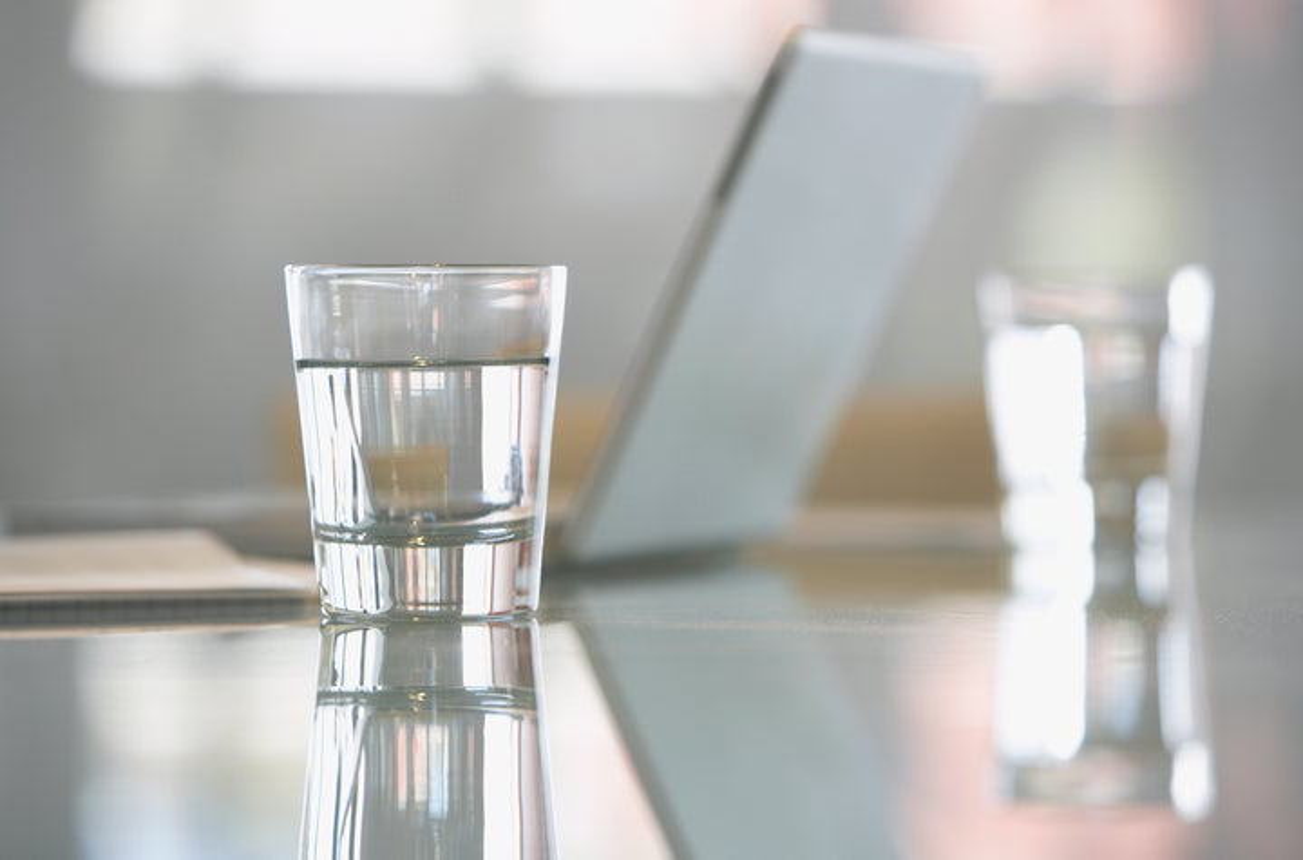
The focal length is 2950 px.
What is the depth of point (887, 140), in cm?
114.9
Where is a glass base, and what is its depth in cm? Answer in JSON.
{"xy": [427, 580], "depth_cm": 80.7}
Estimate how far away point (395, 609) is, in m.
0.809
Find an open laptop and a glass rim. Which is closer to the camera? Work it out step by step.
Open laptop: at (726, 321), depth ≈ 109.2 cm
Glass rim: at (422, 267), depth ≈ 81.1 cm
Comparison: 81.1 < 109.2
Closer: glass rim
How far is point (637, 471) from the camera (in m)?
1.084
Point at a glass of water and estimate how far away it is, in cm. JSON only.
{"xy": [427, 431], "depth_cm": 79.8}
